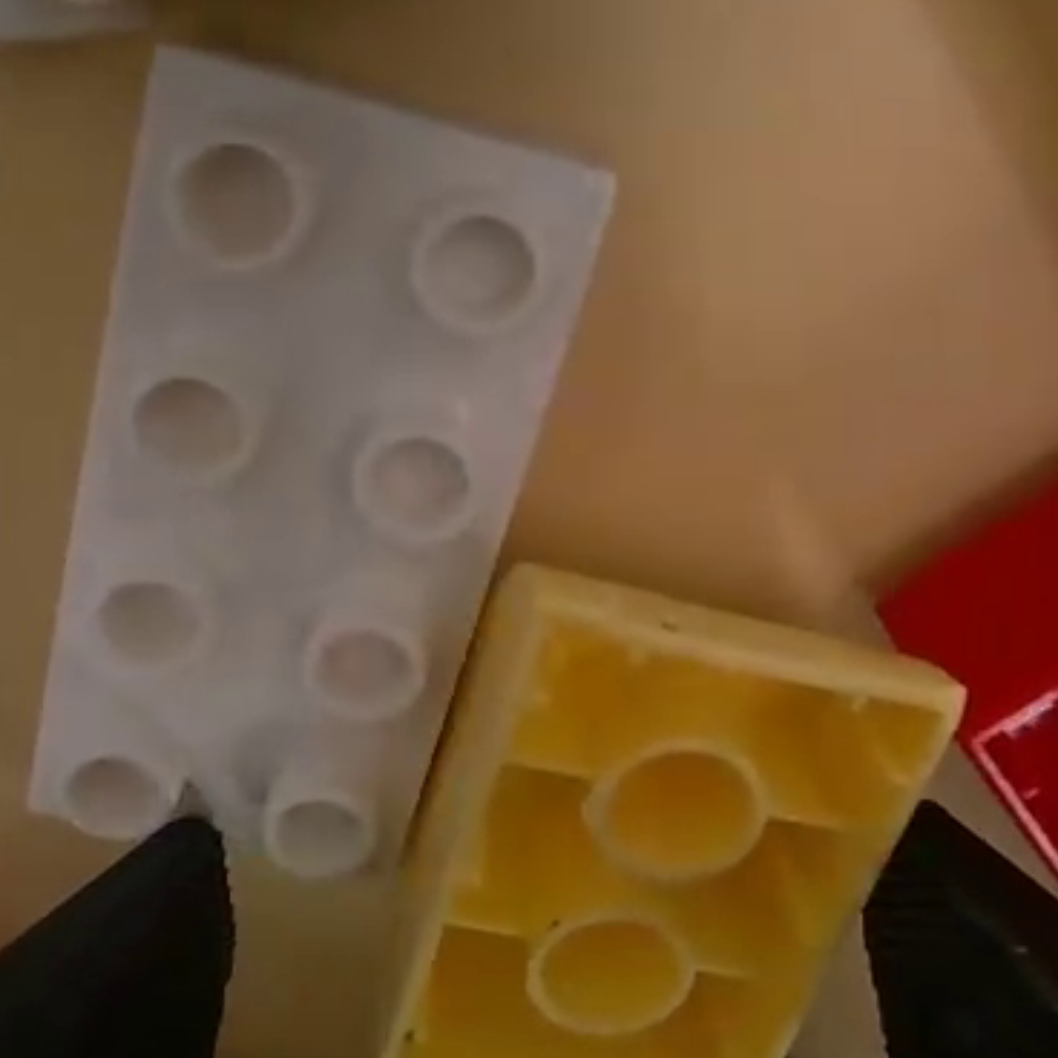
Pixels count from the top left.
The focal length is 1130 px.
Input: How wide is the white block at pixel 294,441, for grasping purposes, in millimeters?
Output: 31
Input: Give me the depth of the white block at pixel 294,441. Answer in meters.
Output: 0.081
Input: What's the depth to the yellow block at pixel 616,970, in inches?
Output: 3.4
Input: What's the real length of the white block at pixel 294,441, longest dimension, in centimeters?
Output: 5.6
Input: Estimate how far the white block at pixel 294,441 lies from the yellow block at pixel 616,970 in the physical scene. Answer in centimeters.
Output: 4.7
